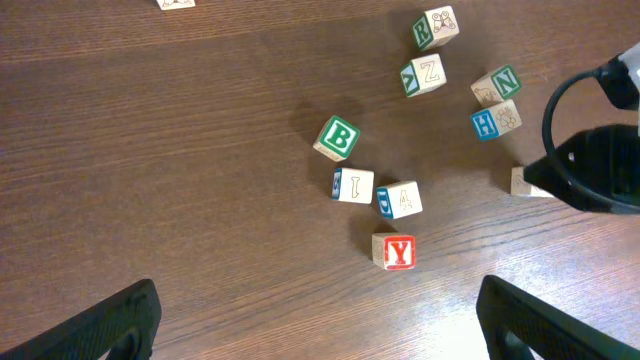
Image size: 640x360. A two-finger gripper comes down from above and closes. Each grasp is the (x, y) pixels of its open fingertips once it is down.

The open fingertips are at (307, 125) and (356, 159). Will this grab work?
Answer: Yes

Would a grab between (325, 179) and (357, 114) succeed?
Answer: No

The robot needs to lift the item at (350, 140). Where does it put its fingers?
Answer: [[309, 126], [355, 155]]

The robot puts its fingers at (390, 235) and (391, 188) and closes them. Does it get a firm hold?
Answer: No

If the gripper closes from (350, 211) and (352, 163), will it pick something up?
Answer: Yes

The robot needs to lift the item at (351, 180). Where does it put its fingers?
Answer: [[347, 210], [350, 162]]

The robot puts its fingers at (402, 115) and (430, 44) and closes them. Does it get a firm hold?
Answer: No

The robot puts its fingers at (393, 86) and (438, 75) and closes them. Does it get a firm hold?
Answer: Yes

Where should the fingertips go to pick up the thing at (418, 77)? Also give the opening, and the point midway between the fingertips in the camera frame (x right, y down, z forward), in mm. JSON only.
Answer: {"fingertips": [[380, 62], [451, 95]], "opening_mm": 85, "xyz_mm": [99, -105, 336]}

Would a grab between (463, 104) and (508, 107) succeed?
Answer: Yes

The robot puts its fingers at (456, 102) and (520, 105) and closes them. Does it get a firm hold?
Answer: Yes

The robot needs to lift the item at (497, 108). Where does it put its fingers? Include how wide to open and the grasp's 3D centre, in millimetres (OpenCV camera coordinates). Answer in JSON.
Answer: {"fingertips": [[488, 146], [489, 66]], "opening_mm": 88, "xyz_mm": [183, -81, 352]}

